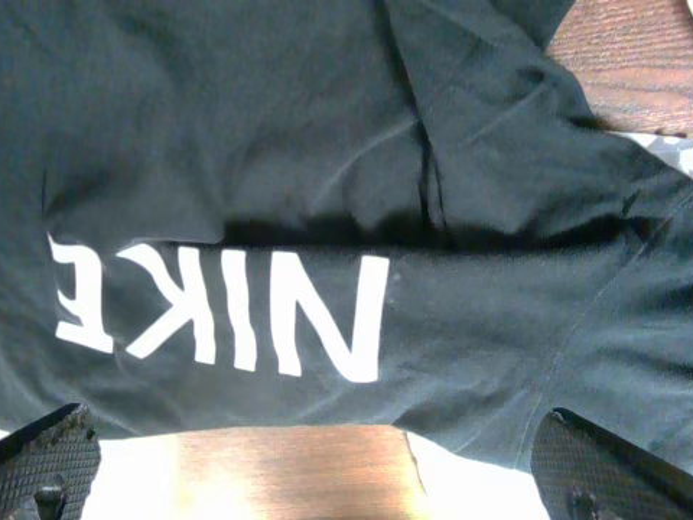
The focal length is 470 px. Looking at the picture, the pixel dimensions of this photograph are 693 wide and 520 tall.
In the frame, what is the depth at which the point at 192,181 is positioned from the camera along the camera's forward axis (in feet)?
0.87

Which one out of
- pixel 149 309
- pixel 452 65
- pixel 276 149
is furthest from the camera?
pixel 149 309

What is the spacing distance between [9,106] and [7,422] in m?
0.24

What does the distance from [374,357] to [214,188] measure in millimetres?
136

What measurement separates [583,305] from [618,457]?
0.20 meters

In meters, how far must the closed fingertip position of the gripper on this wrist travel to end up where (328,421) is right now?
0.23

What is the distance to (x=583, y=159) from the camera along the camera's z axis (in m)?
0.24

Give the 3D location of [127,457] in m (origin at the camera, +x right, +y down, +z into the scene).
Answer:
(-0.176, 0.158, 0.363)

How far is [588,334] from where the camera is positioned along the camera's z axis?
0.26m

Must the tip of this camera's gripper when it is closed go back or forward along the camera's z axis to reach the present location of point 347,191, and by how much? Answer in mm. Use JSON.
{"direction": "forward", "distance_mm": 169}

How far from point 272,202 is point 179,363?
12.8 cm

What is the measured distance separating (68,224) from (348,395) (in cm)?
20.3

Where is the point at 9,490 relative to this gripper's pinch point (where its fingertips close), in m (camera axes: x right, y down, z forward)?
(-0.043, 0.000, -0.029)

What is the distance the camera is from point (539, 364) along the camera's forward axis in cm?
27.4

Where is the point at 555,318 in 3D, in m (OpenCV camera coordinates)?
(0.113, 0.032, 0.263)

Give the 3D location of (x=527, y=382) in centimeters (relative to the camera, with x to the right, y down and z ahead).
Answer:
(10.4, 7.1, 27.8)

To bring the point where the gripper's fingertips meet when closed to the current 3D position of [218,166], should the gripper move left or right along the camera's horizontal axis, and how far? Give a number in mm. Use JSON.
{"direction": "left", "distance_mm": 66}

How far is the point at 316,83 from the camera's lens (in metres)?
0.24

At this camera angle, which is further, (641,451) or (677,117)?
(677,117)

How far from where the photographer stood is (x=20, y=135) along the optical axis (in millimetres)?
264

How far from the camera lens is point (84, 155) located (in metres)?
0.27

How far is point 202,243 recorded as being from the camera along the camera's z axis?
0.28 m

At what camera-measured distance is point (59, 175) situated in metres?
0.27

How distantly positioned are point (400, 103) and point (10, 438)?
8.60 inches

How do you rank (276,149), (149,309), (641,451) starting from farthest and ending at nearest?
(149,309)
(276,149)
(641,451)

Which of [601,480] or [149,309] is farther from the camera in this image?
[149,309]
